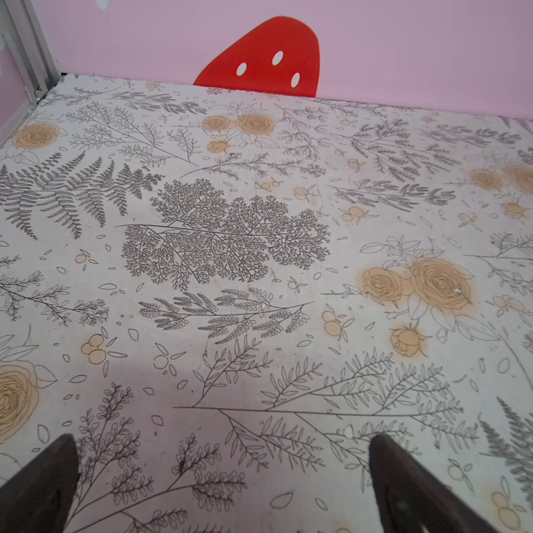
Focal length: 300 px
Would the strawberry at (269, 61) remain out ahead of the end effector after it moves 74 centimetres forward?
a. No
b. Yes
a.
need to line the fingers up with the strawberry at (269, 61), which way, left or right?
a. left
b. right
b.
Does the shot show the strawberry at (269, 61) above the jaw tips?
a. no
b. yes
b.
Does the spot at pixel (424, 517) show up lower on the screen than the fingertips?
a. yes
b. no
a.
